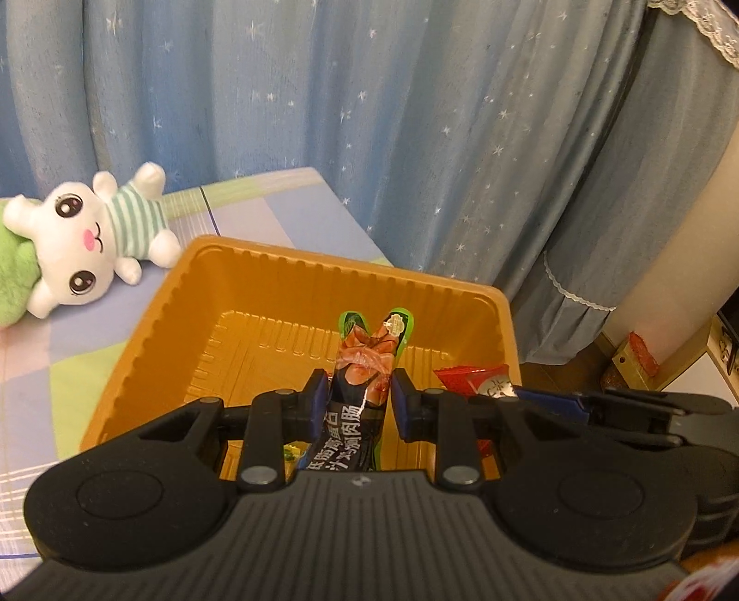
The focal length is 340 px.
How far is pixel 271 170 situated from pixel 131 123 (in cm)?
24.6

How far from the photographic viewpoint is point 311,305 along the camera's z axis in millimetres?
294

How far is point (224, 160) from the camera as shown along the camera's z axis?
49.0 cm

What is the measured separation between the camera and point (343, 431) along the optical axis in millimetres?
137

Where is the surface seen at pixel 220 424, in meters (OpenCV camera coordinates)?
(-0.040, 0.037, 0.088)

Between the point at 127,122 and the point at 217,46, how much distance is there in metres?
0.167

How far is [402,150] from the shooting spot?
69.8 cm

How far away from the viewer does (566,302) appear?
1.026 metres

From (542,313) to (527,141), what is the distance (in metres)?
0.610

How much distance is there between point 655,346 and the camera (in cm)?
109.3

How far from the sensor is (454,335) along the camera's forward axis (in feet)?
0.973

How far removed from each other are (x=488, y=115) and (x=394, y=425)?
0.817 metres

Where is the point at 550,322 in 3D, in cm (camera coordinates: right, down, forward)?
(67.8, 10.5, 110.3)

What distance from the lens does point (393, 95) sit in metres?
0.602

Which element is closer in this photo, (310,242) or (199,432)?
(199,432)

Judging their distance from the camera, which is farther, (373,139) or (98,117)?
(373,139)

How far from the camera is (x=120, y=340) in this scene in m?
0.264

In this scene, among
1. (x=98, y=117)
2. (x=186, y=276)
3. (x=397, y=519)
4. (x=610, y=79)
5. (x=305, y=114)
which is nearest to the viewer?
(x=397, y=519)

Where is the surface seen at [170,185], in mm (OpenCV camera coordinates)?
(-333, -189, 516)

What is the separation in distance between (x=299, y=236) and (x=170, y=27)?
0.386 m

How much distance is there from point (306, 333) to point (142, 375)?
0.484 feet

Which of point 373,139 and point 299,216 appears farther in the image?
point 373,139

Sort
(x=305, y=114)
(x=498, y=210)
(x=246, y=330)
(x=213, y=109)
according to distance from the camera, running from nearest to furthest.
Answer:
(x=246, y=330)
(x=213, y=109)
(x=305, y=114)
(x=498, y=210)
